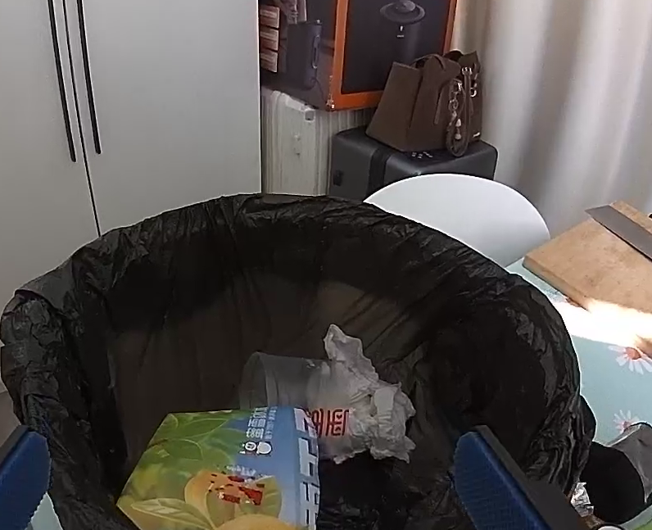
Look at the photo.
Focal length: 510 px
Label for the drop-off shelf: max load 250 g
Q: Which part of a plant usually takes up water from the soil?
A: The roots
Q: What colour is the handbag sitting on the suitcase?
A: The handbag is brown.
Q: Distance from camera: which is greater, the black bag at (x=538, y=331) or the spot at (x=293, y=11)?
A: the spot at (x=293, y=11)
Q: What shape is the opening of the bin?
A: The opening of the bin is round.
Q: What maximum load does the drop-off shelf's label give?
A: 250 g
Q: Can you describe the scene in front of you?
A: I'm looking into a bin with a dark liner, which holds a colourful carton, a clear plastic cup and some crumpled tissue. To the right is a table with a flowery covering and a cutting board on it. Behind are a cupboard, a chair, a suitcase with a handbag on top, and a curtain.
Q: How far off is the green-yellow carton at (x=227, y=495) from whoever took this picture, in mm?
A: 199 mm
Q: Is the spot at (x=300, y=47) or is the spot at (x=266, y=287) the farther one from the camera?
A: the spot at (x=300, y=47)
